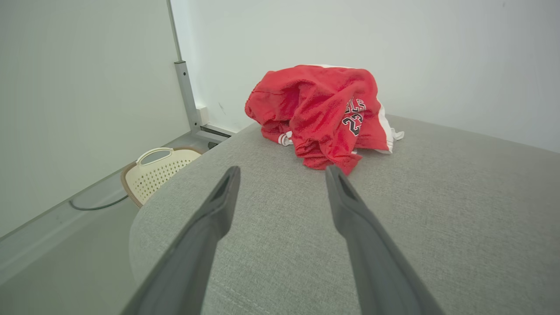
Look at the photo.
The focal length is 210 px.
Q: is the camera less than 30 inches away from the spot at (214, 158)
Reply YES or NO.
A: YES
Q: How much further away from here is the spot at (66, 15) than the spot at (414, 137)? Answer in inches.
A: 5.3 inches behind.
Q: How far is the spot at (274, 157) from where the picture was taken? Answer in inches.
A: Looks like 12.9 inches.
